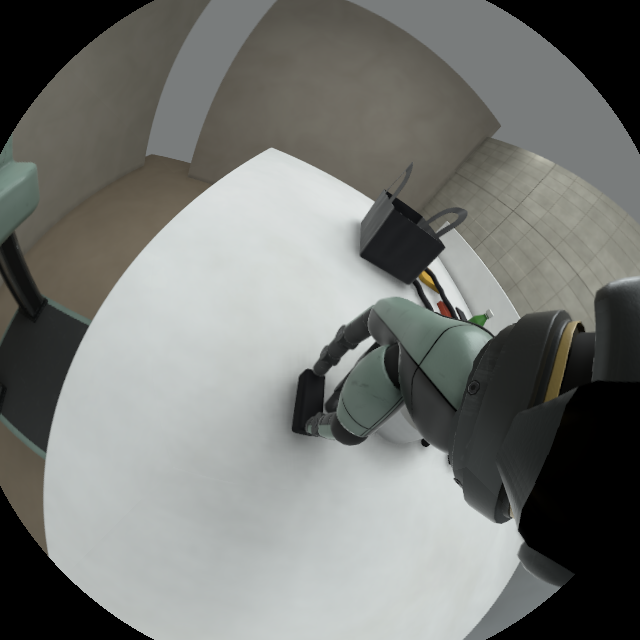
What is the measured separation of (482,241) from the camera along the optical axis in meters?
1.181

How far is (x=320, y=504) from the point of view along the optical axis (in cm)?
14.4

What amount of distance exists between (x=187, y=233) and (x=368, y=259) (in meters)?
0.353

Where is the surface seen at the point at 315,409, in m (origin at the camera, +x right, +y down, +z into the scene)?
(-0.004, 0.076, 0.173)

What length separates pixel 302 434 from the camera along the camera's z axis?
0.168 metres

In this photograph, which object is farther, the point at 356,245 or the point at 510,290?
the point at 510,290

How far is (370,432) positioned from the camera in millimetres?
95

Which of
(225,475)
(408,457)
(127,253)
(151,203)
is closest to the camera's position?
(225,475)

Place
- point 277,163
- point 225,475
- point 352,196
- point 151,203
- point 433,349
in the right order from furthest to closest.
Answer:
point 151,203, point 352,196, point 277,163, point 225,475, point 433,349

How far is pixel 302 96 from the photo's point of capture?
1.071 metres

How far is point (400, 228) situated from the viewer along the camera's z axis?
0.385 meters

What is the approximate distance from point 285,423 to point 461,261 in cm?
107.5

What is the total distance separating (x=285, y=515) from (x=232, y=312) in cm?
20.1

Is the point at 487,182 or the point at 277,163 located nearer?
the point at 277,163

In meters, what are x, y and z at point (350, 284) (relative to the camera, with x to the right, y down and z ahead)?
(0.052, -0.060, 0.364)

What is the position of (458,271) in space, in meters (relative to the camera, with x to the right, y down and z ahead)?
(0.670, -0.235, 0.886)

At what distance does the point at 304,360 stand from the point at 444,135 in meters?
2.295

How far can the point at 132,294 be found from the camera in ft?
0.522

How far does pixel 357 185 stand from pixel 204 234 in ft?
6.358

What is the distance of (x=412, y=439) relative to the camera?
0.672ft

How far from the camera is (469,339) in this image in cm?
5.8

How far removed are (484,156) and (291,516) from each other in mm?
2472

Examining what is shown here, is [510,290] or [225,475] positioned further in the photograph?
[510,290]
